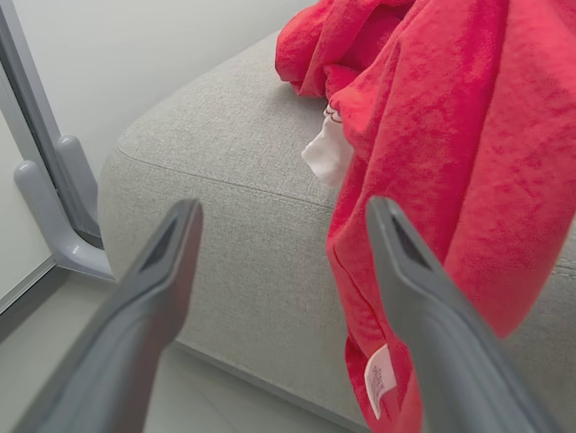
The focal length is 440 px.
Question: What depth does the camera see point (483, 129) at? Use a full sentence.
Answer: The estimated depth of point (483, 129) from the camera is 14.8 centimetres.

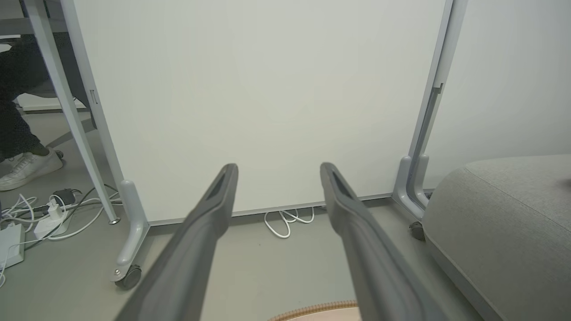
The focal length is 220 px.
Question: What depth does the camera see point (373, 234) at? Use a full sentence.
Answer: The estimated depth of point (373, 234) from the camera is 6.7 centimetres.

